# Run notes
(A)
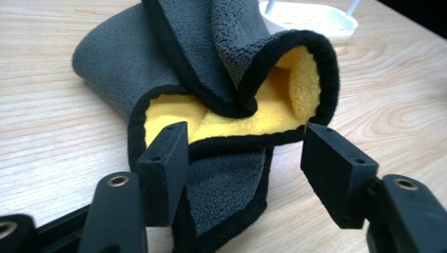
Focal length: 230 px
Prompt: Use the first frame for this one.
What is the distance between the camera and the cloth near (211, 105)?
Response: Roughly 0.148 m.

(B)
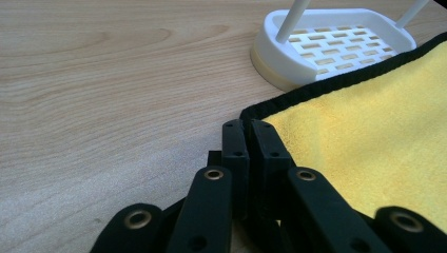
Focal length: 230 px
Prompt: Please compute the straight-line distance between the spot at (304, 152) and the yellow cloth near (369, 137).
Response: Roughly 0.067 m.

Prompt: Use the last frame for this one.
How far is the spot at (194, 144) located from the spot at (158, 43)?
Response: Roughly 0.082 m.

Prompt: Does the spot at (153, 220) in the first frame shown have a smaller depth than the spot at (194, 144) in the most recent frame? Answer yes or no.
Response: Yes.

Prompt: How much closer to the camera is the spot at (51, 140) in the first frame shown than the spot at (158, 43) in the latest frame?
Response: 0.022 m.

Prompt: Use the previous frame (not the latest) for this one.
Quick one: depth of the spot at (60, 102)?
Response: Roughly 0.155 m.

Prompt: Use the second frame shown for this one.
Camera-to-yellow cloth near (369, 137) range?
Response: Roughly 0.151 m.

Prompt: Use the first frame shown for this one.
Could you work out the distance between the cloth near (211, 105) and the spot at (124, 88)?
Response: Roughly 0.056 m.

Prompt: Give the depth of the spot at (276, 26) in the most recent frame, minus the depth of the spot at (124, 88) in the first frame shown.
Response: 0.024 m.

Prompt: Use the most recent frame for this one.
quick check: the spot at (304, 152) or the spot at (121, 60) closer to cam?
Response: The spot at (304, 152).

